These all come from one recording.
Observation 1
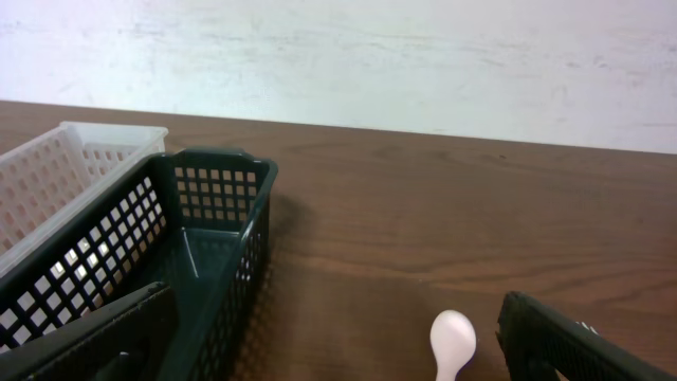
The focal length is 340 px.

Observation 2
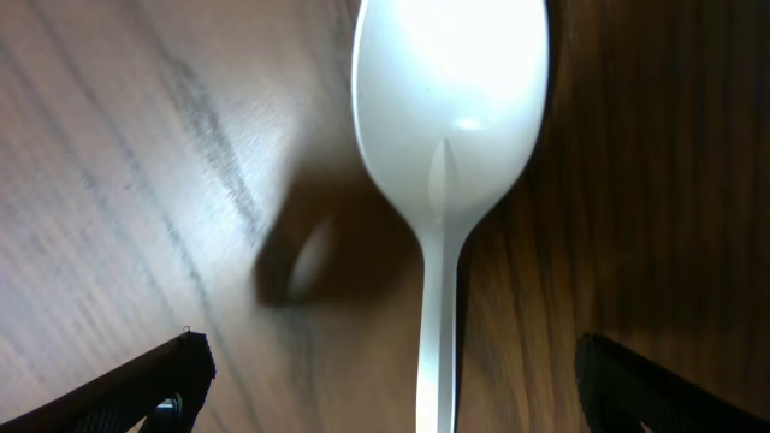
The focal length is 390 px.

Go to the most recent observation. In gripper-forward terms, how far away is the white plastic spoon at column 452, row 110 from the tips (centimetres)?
1.4 centimeters forward.
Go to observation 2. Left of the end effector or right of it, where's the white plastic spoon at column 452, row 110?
For the white plastic spoon at column 452, row 110, it's right.
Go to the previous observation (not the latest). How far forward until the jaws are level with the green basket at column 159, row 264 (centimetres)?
Close to 18.6 centimeters.
